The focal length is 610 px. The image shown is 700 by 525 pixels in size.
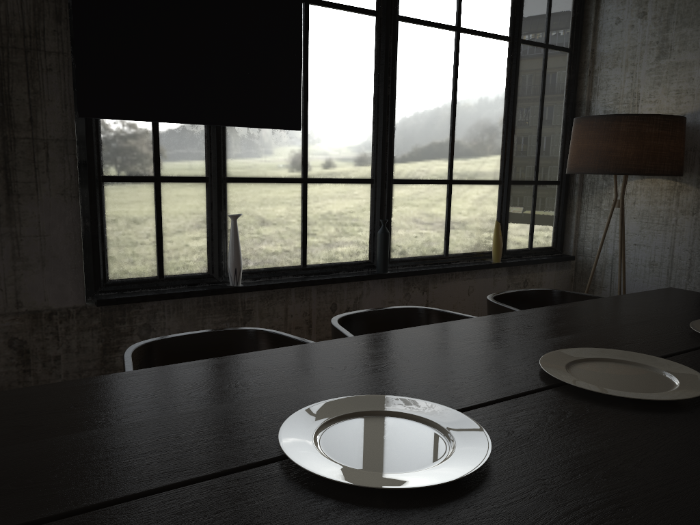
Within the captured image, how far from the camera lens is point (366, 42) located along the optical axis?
3795 millimetres

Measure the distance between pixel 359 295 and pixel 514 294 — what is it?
990 millimetres

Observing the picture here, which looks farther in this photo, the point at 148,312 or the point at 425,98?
the point at 425,98

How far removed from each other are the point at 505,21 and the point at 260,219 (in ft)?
7.81

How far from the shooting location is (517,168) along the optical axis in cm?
471

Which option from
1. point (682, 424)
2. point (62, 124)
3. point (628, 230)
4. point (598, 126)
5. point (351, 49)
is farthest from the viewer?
point (628, 230)

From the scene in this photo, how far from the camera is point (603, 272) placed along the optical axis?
490 cm

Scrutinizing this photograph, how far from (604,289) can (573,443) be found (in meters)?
3.71

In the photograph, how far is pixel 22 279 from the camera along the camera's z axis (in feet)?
9.45

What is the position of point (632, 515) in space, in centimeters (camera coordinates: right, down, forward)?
(57, 47, 123)

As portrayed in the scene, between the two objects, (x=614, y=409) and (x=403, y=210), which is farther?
(x=403, y=210)

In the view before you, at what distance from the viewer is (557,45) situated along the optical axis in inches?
186

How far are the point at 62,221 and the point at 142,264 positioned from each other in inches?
18.8

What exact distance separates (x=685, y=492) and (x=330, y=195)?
2.85 meters

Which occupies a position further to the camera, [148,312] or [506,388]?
[148,312]

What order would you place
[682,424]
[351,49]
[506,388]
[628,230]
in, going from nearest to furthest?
1. [682,424]
2. [506,388]
3. [351,49]
4. [628,230]

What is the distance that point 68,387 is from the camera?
6.06ft

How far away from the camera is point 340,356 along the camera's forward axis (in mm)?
2212

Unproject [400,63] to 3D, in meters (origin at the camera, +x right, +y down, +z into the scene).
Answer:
(0.33, -1.42, 3.96)

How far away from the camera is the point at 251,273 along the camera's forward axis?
11.9ft

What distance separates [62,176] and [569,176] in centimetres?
383

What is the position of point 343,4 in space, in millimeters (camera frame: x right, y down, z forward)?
(-39, -1676, 3657)

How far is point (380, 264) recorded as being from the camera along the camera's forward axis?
3.99m
